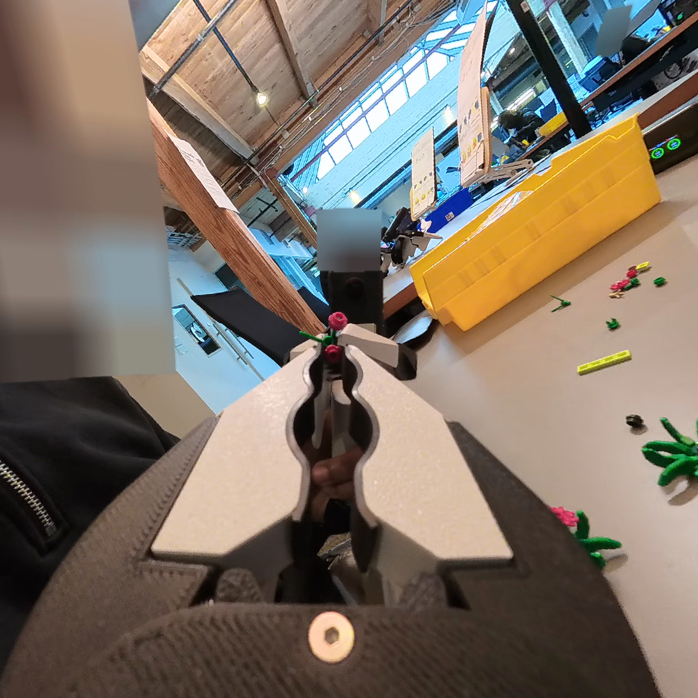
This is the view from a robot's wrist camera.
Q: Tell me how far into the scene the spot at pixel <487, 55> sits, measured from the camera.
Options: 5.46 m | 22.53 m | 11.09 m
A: 5.46 m
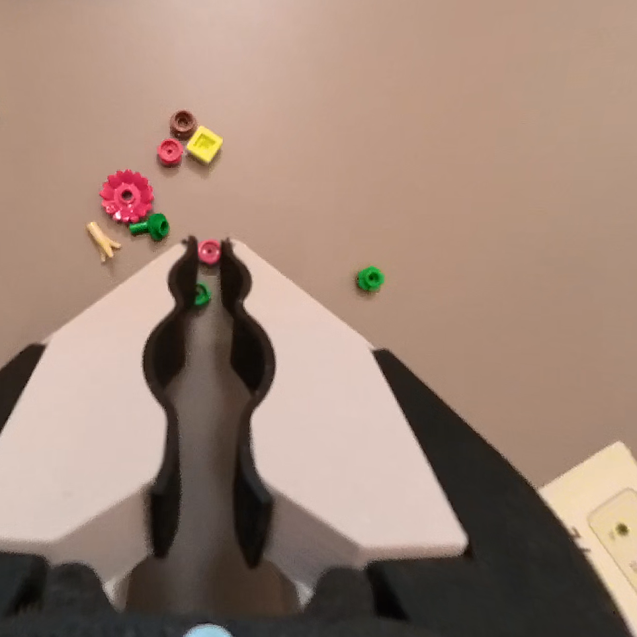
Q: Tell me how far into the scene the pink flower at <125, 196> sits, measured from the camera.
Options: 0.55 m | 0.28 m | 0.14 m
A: 0.14 m
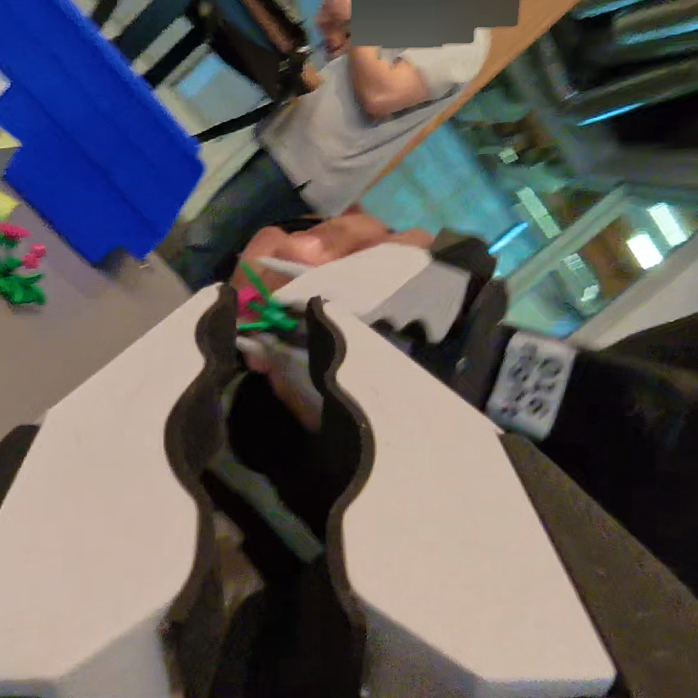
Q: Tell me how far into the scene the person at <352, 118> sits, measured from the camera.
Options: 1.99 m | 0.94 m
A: 1.99 m
